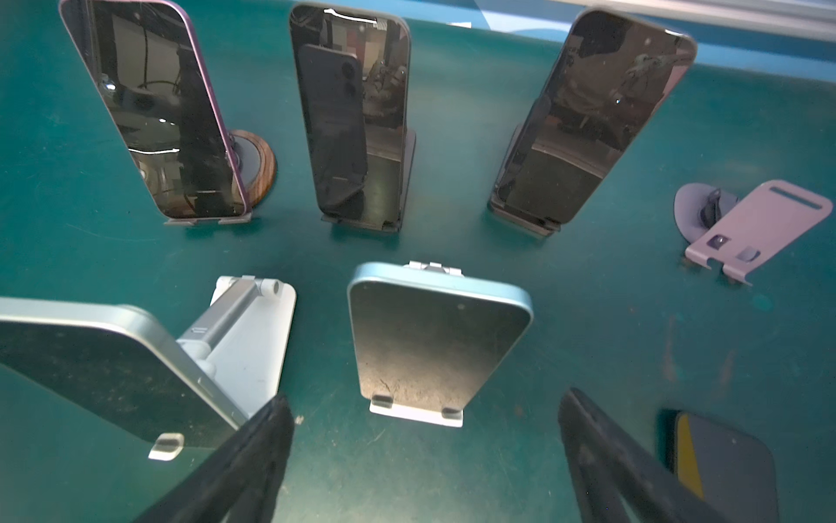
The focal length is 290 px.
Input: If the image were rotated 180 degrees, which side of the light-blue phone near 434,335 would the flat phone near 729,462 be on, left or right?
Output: left
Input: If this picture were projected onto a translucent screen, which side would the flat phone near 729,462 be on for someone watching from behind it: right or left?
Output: left
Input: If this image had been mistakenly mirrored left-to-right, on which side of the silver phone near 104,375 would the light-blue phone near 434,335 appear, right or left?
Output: left
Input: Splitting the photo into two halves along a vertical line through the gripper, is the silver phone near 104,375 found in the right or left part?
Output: left
